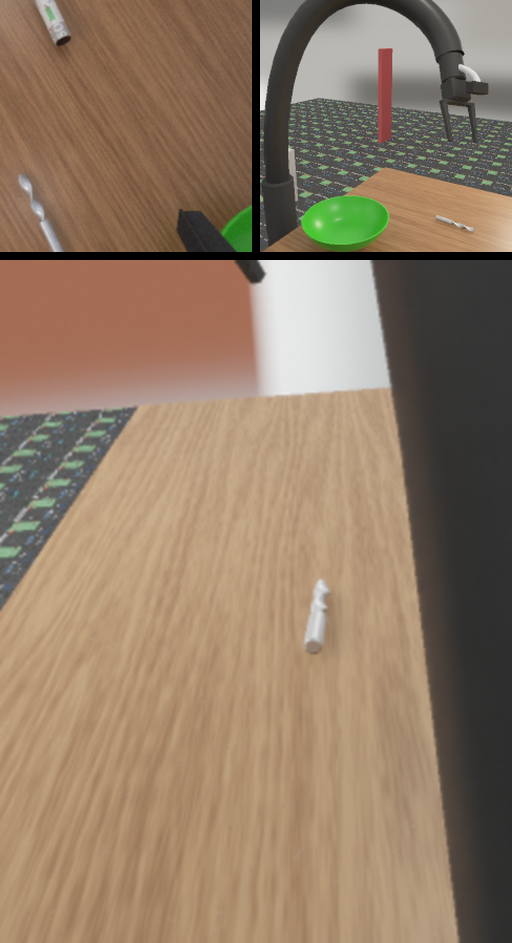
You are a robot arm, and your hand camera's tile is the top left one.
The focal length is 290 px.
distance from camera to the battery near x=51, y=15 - 31.6 centimeters.
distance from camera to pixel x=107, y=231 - 30.1 centimeters.
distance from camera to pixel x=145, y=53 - 36.8 centimeters.
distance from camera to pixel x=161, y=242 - 31.8 centimeters.
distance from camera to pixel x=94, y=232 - 29.6 centimeters.
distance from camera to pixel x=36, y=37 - 32.6 centimeters.
